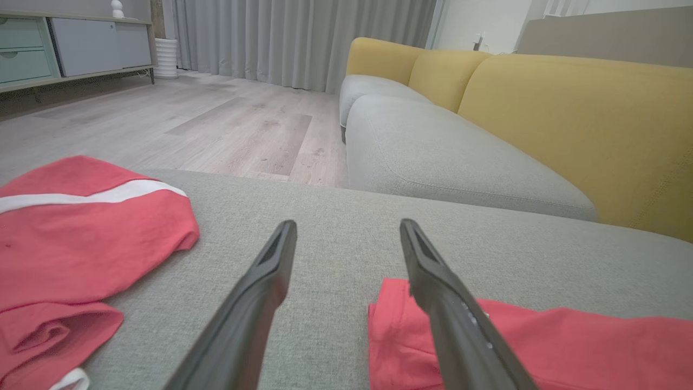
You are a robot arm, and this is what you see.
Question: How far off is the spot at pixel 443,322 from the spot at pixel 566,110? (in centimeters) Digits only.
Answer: 104.8

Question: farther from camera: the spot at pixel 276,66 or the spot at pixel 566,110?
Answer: spot at pixel 276,66

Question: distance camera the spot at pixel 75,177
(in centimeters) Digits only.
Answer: 24.4

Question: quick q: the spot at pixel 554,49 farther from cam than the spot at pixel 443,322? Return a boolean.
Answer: True

